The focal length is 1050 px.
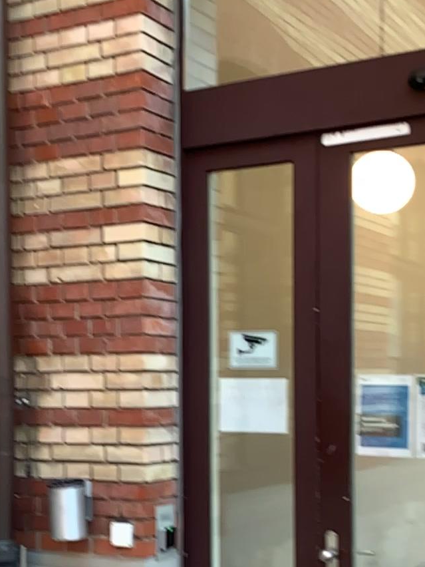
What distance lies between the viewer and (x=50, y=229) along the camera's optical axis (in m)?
4.18

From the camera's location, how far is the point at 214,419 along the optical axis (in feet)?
13.6

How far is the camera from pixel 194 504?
415cm

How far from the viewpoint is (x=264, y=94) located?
411cm

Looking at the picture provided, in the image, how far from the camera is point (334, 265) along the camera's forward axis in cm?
396

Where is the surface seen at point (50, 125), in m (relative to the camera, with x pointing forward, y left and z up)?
(4.21, 0.64, 0.62)

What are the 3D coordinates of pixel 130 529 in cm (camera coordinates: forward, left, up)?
(389, 31, -92)

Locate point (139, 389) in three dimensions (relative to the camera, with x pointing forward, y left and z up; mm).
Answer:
(3972, 276, -402)

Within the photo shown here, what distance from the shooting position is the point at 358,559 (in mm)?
3841

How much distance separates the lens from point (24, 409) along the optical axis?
4178mm

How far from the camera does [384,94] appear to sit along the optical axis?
3.87 metres

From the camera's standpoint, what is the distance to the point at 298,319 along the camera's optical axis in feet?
13.0
